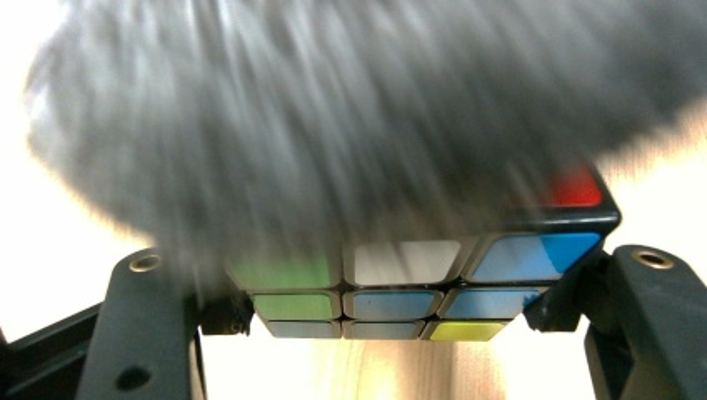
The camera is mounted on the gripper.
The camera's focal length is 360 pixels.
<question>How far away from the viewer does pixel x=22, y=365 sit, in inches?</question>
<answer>2.5 inches</answer>
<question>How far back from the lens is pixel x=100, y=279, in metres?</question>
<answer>0.171 metres</answer>
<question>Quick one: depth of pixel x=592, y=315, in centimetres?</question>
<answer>7.2 centimetres</answer>
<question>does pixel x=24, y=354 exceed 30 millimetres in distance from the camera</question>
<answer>yes</answer>
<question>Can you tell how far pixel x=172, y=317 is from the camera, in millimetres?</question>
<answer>59 millimetres</answer>
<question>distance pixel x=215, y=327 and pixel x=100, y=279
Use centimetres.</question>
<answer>12.7 centimetres</answer>
